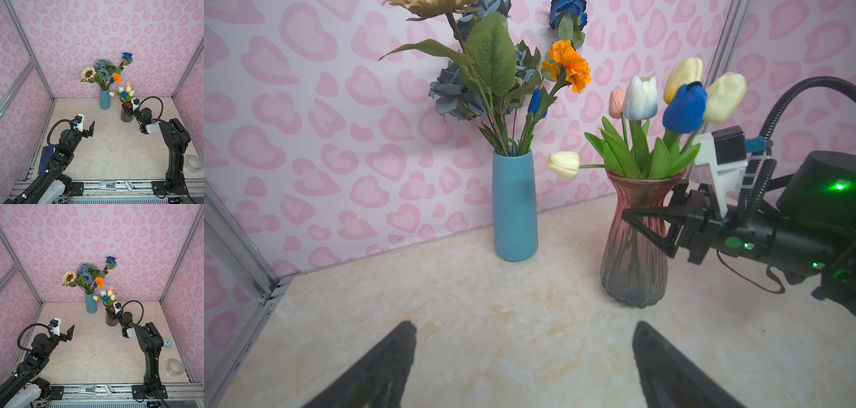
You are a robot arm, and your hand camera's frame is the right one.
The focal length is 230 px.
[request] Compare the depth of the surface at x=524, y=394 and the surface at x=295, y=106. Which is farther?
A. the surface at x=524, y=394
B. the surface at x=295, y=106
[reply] B. the surface at x=295, y=106
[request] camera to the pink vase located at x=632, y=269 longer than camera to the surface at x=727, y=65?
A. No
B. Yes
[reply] A. No
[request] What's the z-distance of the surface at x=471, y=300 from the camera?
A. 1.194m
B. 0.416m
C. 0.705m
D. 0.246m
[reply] B. 0.416m
